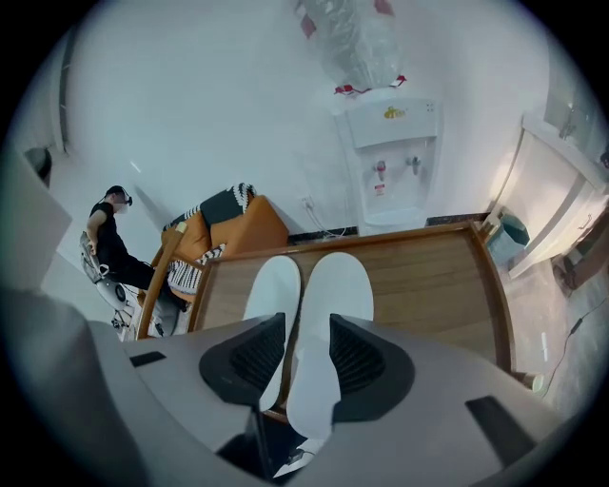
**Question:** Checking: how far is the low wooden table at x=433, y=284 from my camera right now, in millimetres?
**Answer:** 165 millimetres

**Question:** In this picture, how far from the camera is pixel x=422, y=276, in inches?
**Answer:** 7.0 inches

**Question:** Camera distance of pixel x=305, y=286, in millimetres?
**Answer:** 245 millimetres

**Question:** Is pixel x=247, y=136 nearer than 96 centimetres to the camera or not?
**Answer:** Yes

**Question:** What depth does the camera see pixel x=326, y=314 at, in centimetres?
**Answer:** 20.2 centimetres

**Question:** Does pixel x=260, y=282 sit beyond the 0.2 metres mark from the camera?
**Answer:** Yes

